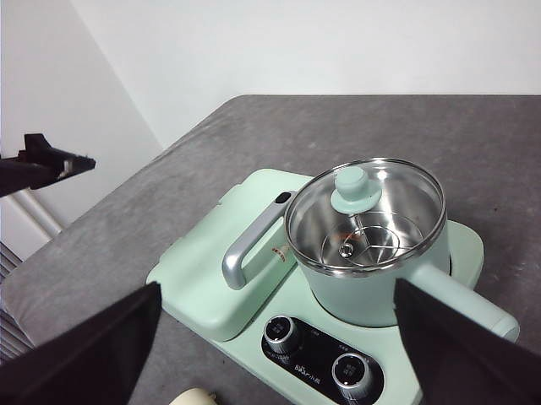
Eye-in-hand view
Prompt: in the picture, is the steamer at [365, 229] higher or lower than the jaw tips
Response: The steamer at [365, 229] is higher in the picture.

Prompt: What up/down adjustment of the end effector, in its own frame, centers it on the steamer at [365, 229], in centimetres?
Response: In the gripper's own frame, the vertical correction needed to align with the steamer at [365, 229] is 9.6 cm down.

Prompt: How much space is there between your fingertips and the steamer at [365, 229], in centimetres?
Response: The distance separating the steamer at [365, 229] from the fingertips is 28.3 cm.

